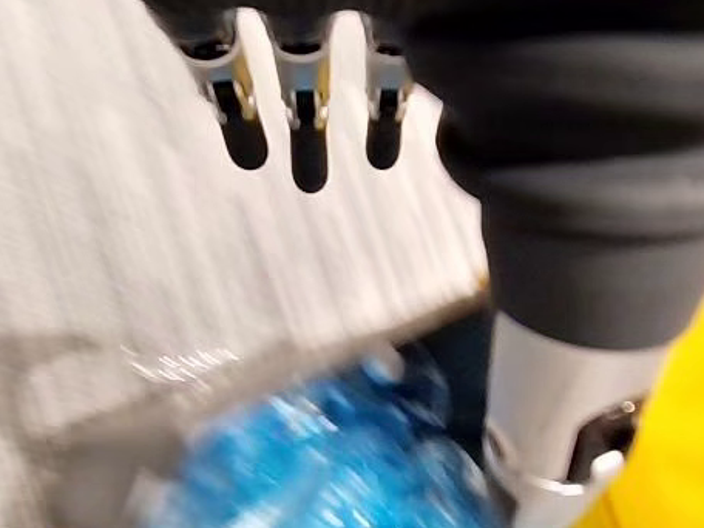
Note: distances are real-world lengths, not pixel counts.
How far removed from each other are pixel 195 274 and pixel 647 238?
1.921 feet

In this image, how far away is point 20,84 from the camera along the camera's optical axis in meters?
0.52

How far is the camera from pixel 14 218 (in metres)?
0.48

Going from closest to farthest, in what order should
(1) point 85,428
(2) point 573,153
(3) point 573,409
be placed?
(2) point 573,153
(3) point 573,409
(1) point 85,428

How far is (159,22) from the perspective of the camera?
77 mm

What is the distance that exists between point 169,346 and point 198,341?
0.04 meters

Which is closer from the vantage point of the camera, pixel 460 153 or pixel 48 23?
pixel 460 153

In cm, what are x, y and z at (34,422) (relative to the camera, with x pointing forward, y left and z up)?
(45.1, 30.3, -15.1)

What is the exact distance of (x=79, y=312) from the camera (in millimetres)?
500

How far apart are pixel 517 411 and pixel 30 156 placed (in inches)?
22.69

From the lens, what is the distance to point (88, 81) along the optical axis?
0.57m

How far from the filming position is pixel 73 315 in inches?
19.51

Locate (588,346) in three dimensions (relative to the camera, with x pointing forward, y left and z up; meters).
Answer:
(0.078, -0.040, -0.014)

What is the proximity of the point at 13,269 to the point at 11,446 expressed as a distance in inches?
6.67

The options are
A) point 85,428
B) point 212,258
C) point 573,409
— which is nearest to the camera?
point 573,409

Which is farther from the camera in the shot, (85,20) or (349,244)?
(349,244)

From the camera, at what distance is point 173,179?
609mm

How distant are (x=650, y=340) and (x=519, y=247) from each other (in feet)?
0.09

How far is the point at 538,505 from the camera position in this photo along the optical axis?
0.362 feet

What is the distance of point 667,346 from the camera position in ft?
0.26

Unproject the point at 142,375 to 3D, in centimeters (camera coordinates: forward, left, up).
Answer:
(52.5, 23.3, -12.5)

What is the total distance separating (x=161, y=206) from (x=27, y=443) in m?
0.29

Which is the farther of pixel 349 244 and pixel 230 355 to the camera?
pixel 349 244
